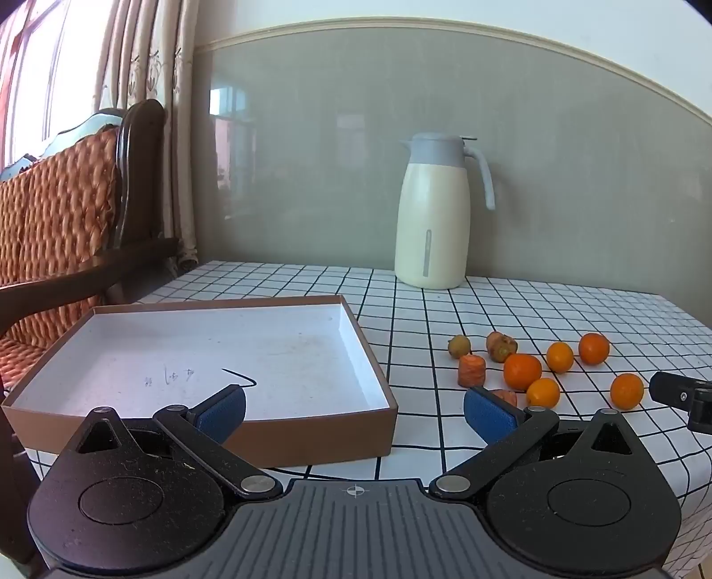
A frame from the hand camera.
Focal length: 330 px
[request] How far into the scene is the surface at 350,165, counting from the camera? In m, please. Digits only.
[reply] 0.652
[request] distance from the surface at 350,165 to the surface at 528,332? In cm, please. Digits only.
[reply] 47.7
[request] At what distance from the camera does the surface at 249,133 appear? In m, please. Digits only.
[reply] 0.651
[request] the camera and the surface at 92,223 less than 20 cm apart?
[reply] Nope.
